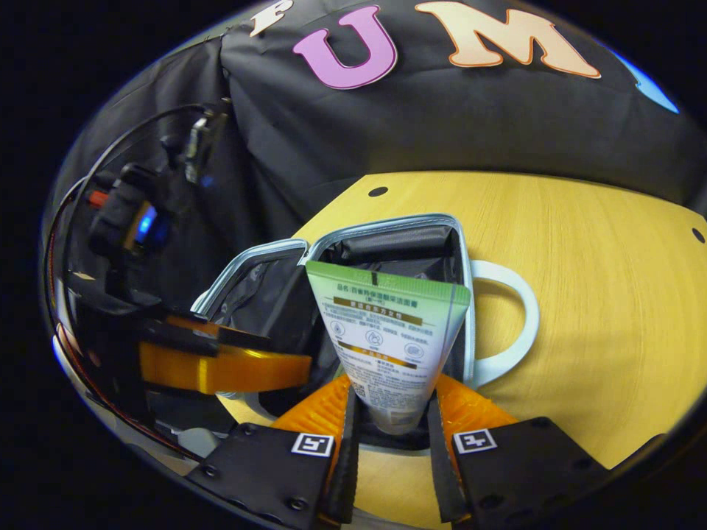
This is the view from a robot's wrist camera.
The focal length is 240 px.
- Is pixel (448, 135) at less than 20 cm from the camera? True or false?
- False
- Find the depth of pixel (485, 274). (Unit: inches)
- Somewhere near 10 in.
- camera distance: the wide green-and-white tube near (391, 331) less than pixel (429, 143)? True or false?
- True
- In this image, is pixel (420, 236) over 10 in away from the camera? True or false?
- True
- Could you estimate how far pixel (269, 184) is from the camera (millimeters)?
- The depth is 829 mm.
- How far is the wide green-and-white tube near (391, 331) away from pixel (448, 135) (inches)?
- Close to 23 in.
